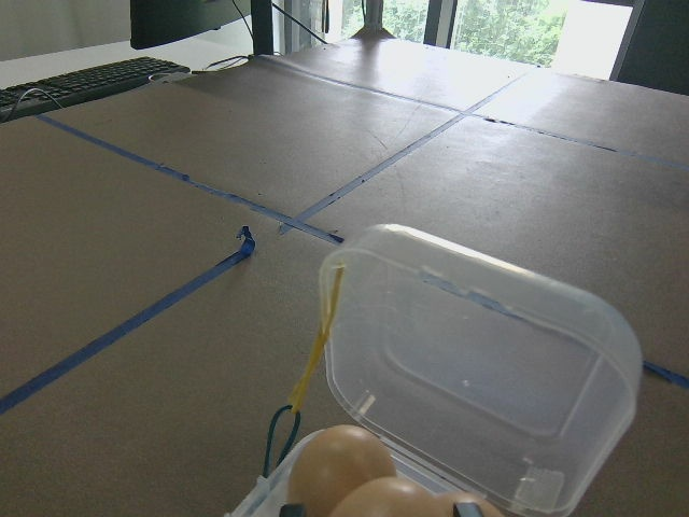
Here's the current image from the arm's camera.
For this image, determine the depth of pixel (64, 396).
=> roughly 0.269 meters
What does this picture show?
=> An open clear plastic container holding brown, egg-like objects sits on a brown surface marked with blue tape, with a keyboard and part of a monitor in the background.
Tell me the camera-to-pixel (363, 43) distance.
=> roughly 1.119 meters
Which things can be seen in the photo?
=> Plastic container, egg-like objects, blue tape, keyboard, monitor, cables, windows
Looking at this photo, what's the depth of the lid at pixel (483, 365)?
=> roughly 0.237 meters
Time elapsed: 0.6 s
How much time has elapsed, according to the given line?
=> 0.6 s
